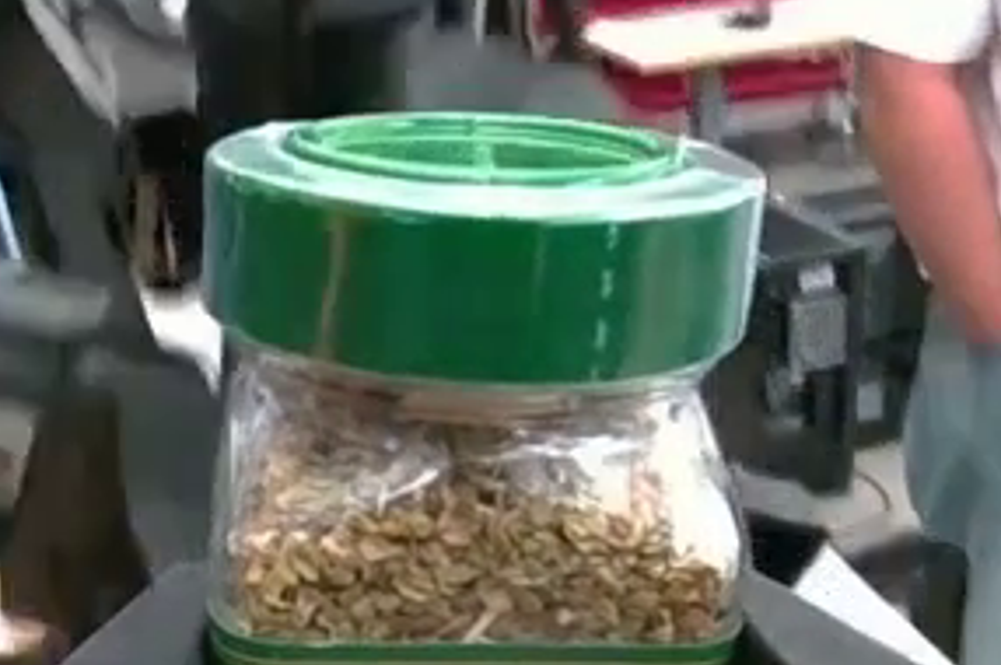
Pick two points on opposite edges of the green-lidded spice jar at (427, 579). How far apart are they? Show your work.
True size ≈ 4.0 cm
Endpoints: (215, 579), (736, 579)
Size in the image = 736 - 215 = 521 px
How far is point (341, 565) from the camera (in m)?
0.084
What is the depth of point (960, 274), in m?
0.892
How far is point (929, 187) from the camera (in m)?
0.867
